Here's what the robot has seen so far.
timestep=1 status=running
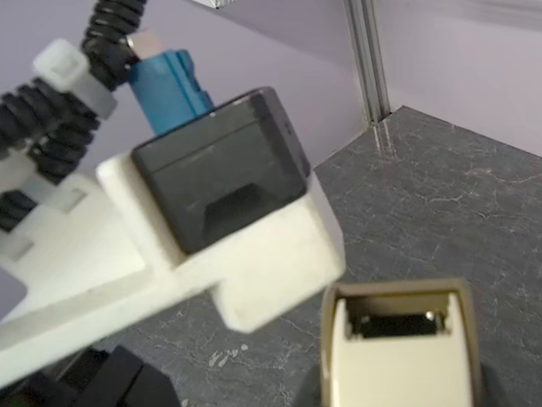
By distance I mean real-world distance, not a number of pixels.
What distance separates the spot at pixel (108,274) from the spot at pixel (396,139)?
approximately 0.610 m

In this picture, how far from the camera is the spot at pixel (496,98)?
approximately 0.557 m

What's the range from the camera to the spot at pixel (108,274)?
approximately 0.122 m

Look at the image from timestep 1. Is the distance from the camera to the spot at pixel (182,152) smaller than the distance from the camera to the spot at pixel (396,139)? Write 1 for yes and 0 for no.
1

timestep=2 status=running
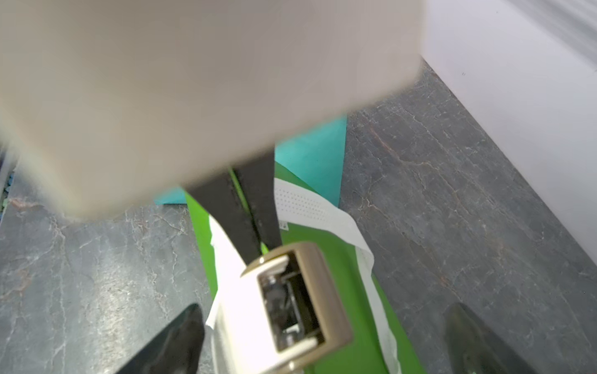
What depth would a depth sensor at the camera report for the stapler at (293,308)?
approximately 0.078 m

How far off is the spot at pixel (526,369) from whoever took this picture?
approximately 0.062 m

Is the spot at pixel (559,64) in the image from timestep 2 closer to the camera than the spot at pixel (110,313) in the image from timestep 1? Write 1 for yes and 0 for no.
0

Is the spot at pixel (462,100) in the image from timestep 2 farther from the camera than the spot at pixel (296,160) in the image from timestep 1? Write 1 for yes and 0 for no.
1

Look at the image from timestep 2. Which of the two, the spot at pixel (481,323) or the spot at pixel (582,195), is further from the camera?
the spot at pixel (582,195)

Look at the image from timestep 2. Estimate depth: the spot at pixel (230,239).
approximately 0.095 m

